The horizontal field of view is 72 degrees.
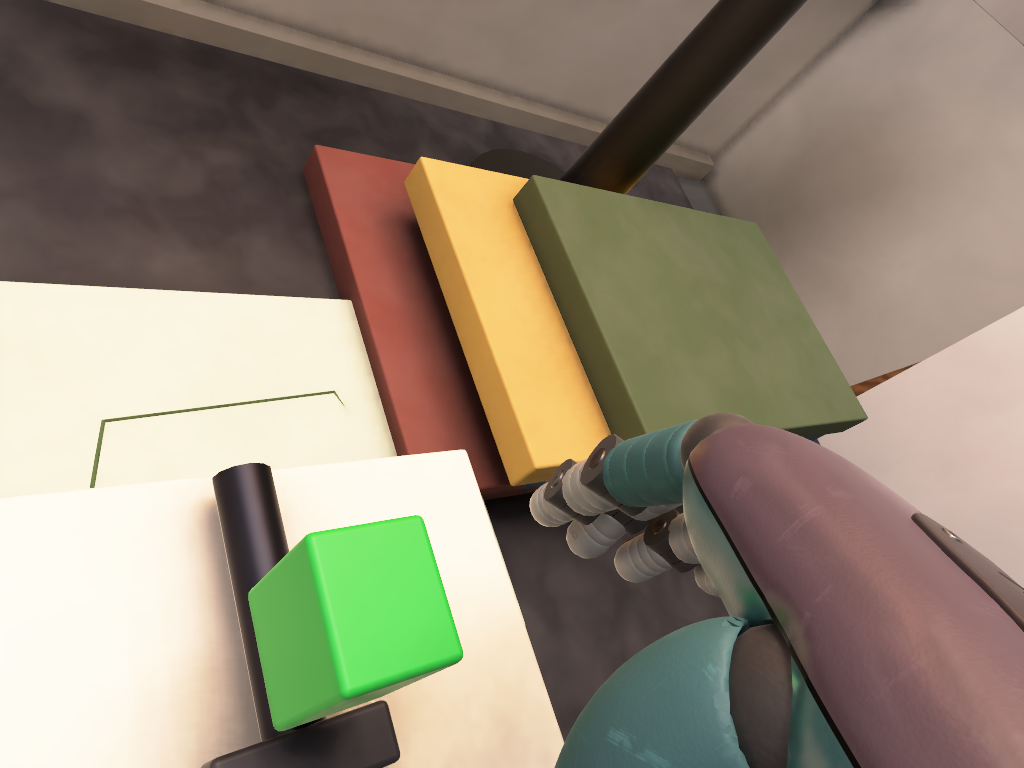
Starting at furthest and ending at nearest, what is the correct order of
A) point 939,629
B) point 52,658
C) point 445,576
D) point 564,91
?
point 564,91 → point 445,576 → point 52,658 → point 939,629

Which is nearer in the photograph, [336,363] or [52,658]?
[52,658]

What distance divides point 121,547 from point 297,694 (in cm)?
8.8

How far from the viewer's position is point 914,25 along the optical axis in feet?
7.36

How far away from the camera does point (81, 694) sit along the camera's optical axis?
18.6cm

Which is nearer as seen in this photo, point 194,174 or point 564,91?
point 194,174

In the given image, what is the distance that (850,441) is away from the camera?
1.36 m

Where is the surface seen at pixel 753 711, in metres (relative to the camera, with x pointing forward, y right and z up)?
(0.086, 0.030, -0.040)

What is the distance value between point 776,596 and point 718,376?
0.39 meters

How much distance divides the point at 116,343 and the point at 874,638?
0.36 metres

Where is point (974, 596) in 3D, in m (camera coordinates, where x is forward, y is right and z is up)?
(0.083, 0.055, -0.025)

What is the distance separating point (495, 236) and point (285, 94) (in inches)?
8.42

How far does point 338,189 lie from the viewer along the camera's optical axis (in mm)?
471

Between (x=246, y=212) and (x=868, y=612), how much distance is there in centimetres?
44.7

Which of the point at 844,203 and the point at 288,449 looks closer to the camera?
the point at 288,449

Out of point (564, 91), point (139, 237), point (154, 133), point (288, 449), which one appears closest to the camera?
point (288, 449)

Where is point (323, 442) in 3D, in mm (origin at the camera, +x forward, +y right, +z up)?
(383, -103, -32)

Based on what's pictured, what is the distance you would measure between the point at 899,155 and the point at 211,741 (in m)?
2.62

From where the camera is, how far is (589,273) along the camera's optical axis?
0.45 m

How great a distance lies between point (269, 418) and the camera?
37.2 cm

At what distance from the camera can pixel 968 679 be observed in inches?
2.82

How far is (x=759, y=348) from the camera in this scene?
1.710 ft

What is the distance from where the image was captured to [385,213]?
485 mm
